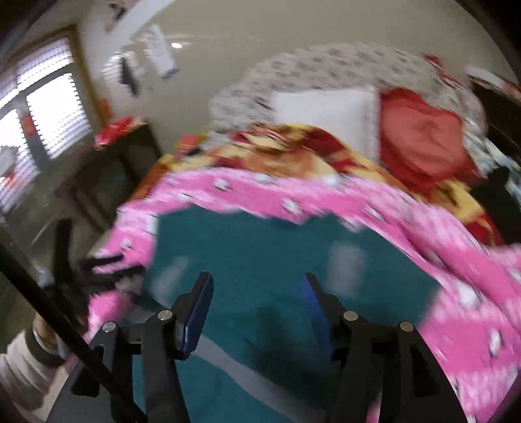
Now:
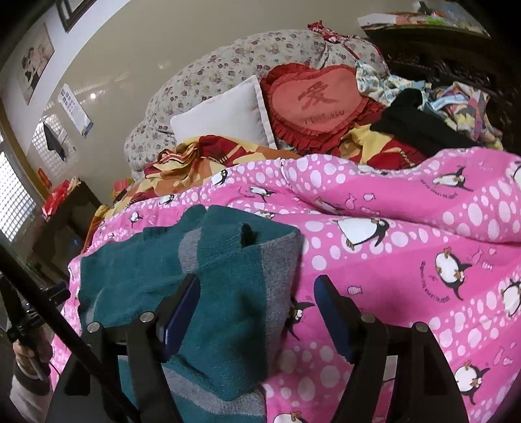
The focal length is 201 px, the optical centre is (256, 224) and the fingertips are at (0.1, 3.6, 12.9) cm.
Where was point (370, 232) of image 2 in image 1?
[473, 301]
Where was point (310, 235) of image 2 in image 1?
[440, 289]
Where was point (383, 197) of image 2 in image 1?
[481, 273]
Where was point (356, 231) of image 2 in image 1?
[467, 297]
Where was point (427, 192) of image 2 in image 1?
[505, 280]
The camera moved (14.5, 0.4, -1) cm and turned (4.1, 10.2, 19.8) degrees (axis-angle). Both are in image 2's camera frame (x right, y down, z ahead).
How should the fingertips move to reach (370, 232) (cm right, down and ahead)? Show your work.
Match in image 1: (473, 301)
Lens distortion: too large to triangulate
Depth by eye ≈ 16.4 cm
Right of the camera ≈ 10.5 cm
Down from the camera ≈ 0.8 cm
From the fingertips = (right, down, depth) - fingertips = (10.5, 0.8, 16.4) - (0.1, 3.6, 12.9) = (10.4, -2.8, 3.5) cm
Between the fingers? no
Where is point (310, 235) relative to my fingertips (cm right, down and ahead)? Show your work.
Match in image 1: (440, 289)
Lens distortion: too large to triangulate
Depth by eye ≈ 18.7 cm
Right of the camera ≈ 5.2 cm
Down from the camera ≈ 1.1 cm
From the fingertips = (right, down, depth) - fingertips = (5.2, 1.1, 18.7) - (0.1, 3.6, 12.9) = (5.1, -2.5, 5.8) cm
Between the fingers? no
